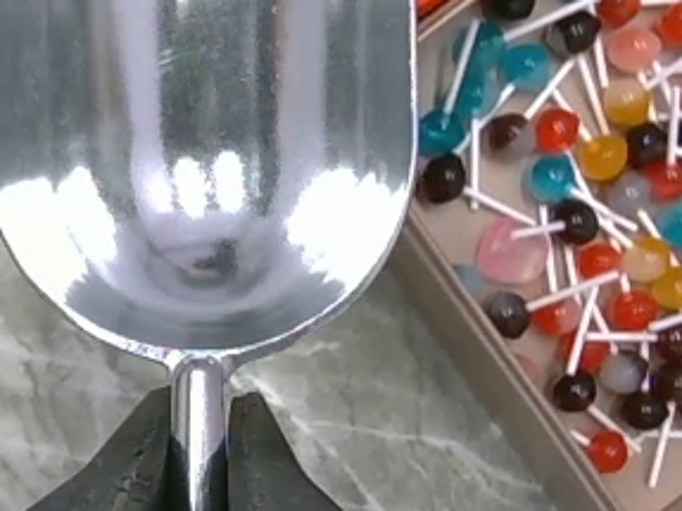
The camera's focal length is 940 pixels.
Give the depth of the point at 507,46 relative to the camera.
The point at 507,46 sits about 30.2 centimeters away.

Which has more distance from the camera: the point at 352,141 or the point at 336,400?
The point at 336,400, it's more distant.

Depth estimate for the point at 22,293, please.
The depth is 27.7 centimeters.

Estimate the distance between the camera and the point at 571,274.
It's 31.0 centimeters away.

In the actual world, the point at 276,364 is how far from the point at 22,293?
Close to 8.2 centimeters.

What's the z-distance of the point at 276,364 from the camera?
It's 29.6 centimeters away.

